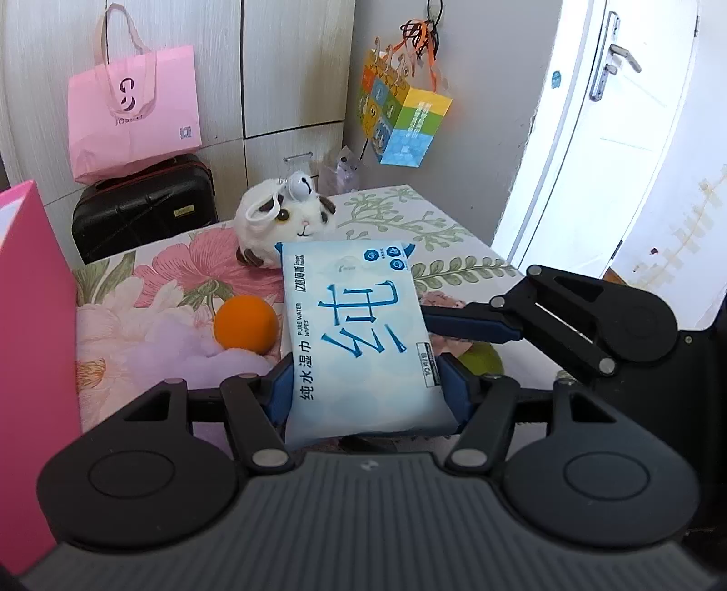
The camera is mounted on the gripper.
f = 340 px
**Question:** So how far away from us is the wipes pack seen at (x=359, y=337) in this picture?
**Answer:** roughly 15.1 centimetres

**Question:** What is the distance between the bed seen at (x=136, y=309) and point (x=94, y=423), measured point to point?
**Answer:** roughly 9.8 centimetres

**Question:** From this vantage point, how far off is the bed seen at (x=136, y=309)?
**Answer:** roughly 21.8 centimetres

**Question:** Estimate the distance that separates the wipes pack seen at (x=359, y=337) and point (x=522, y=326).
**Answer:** roughly 7.6 centimetres

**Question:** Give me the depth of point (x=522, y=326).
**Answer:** roughly 14.4 centimetres

